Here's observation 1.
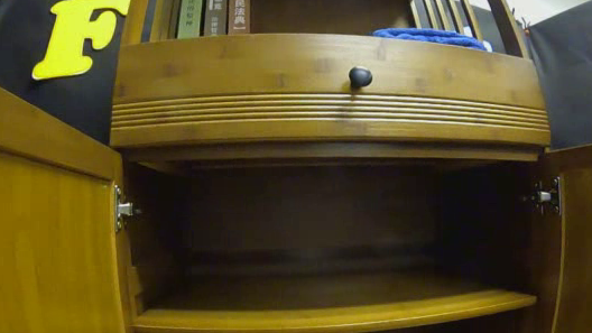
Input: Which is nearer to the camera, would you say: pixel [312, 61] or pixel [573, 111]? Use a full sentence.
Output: Of pixel [312, 61] and pixel [573, 111], the shallower in depth is pixel [312, 61].
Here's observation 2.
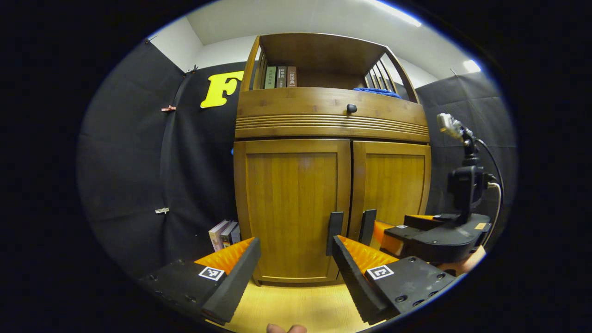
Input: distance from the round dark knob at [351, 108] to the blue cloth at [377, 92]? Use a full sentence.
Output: The segment joining the round dark knob at [351, 108] and the blue cloth at [377, 92] has a length of 8.8 inches.
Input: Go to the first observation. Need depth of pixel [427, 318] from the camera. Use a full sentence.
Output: Pixel [427, 318] is at a depth of 14.8 inches.
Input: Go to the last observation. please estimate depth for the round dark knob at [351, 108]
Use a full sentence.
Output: Seen from the camera, the round dark knob at [351, 108] lies at a depth of 12.0 inches.
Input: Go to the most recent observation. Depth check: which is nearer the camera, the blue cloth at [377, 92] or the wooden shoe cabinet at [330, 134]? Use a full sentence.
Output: Between the blue cloth at [377, 92] and the wooden shoe cabinet at [330, 134], the one that comes first in depth is the wooden shoe cabinet.
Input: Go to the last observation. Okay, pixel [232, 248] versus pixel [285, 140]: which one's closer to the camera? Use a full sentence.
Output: When pixel [232, 248] and pixel [285, 140] are compared by distance to the camera, the closer is pixel [232, 248].
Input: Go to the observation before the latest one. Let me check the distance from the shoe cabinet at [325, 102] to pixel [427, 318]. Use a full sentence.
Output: As the crow flies, the shoe cabinet at [325, 102] to pixel [427, 318] is 12.4 inches.
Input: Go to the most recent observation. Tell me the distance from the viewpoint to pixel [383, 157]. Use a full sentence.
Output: Measured from the camera, pixel [383, 157] is 12.8 inches away.
